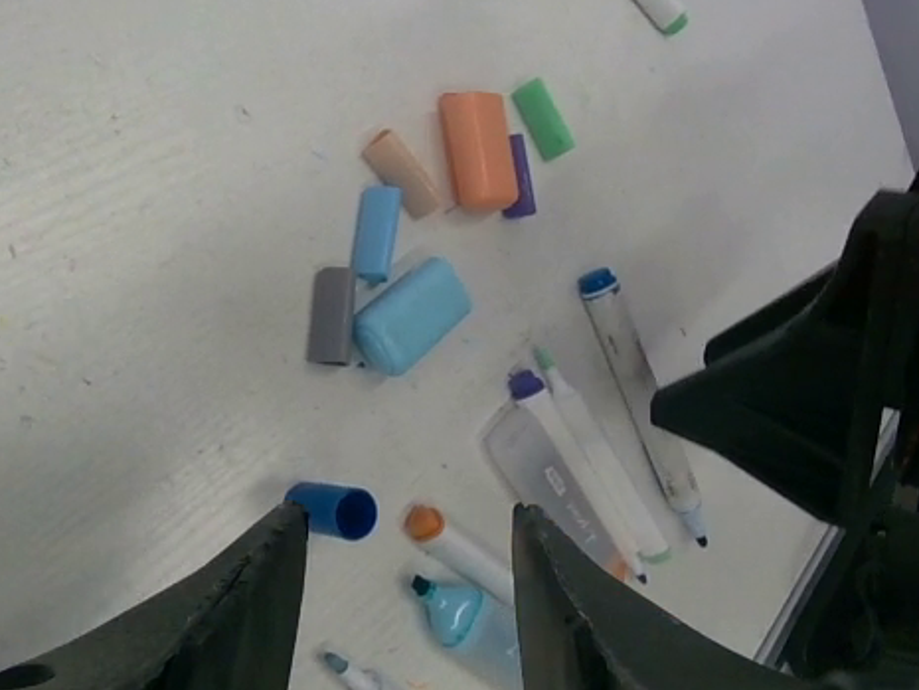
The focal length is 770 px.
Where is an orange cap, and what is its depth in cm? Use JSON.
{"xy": [423, 524], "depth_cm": 25.8}
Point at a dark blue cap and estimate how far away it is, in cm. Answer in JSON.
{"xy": [593, 283], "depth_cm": 31.8}
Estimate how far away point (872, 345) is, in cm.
20.3
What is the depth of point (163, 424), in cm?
21.4
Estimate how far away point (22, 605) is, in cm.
19.0
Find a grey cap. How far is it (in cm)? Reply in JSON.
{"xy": [334, 279], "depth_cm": 24.2}
